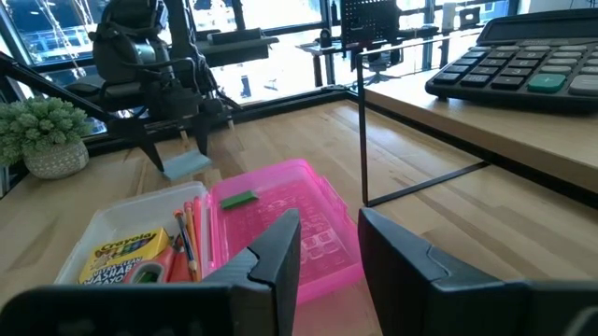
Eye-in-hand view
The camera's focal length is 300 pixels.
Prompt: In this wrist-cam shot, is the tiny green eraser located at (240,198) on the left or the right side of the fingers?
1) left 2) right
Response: 1

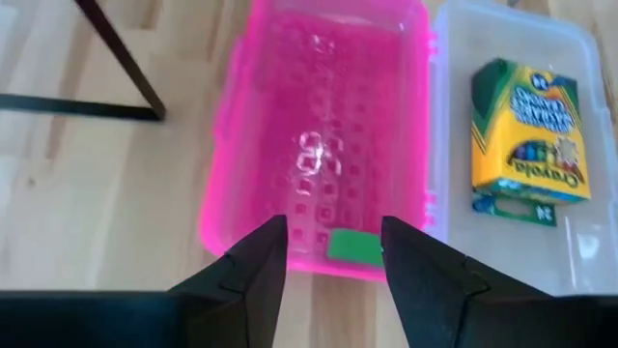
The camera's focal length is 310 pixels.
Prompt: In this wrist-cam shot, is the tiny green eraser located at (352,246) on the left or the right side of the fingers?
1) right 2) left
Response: 1

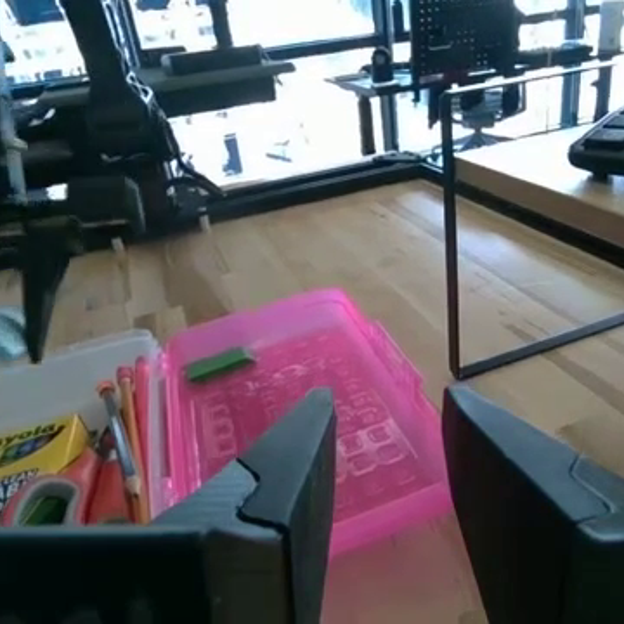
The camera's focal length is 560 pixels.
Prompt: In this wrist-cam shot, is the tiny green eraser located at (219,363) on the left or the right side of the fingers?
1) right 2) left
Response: 2

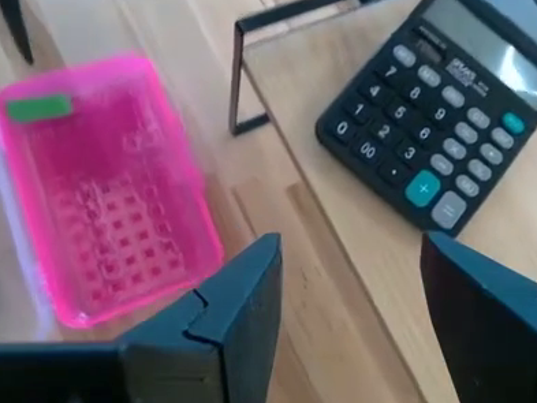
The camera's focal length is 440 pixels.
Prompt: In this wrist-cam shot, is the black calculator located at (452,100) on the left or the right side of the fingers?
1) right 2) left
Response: 1

